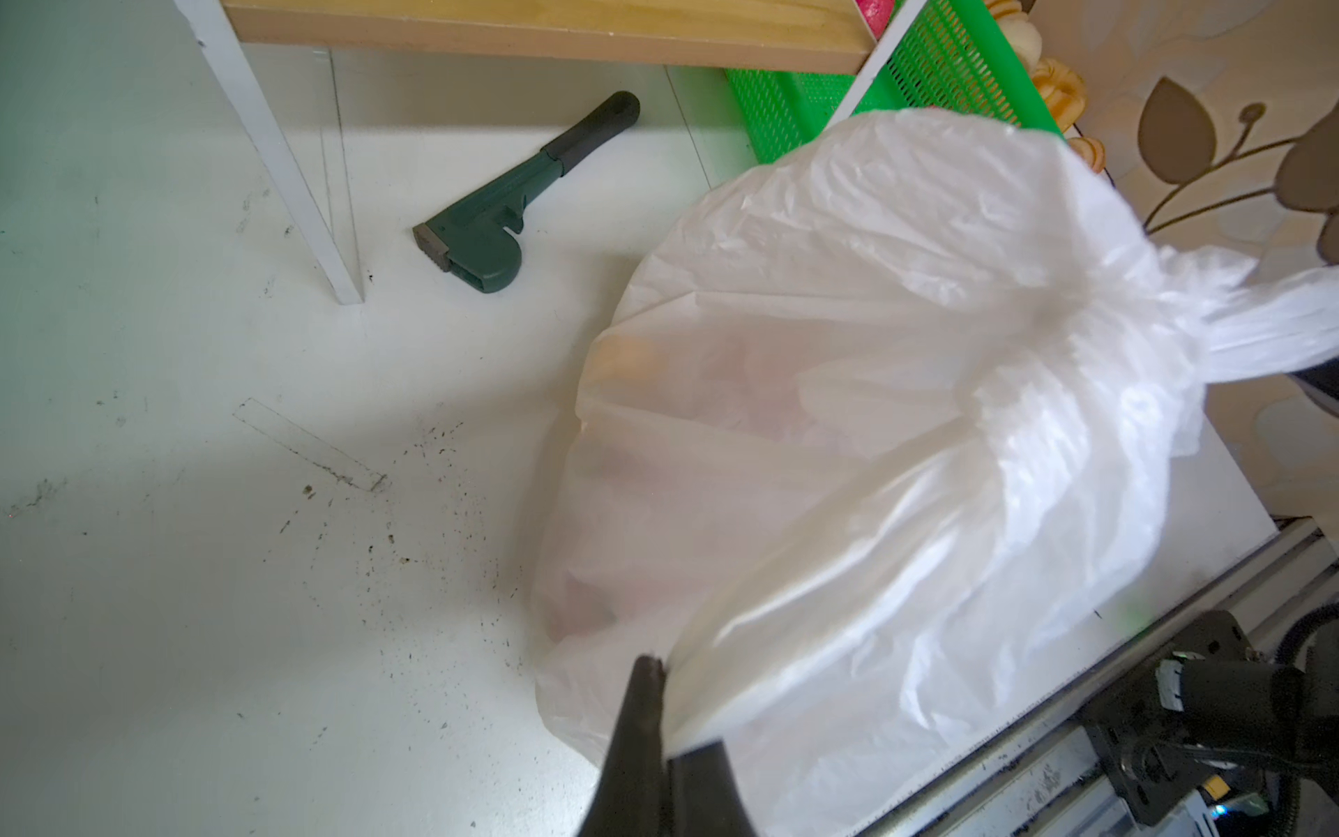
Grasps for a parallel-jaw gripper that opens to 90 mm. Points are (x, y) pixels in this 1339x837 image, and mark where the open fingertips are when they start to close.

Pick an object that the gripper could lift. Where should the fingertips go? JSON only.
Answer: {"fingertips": [[522, 155], [566, 193]]}

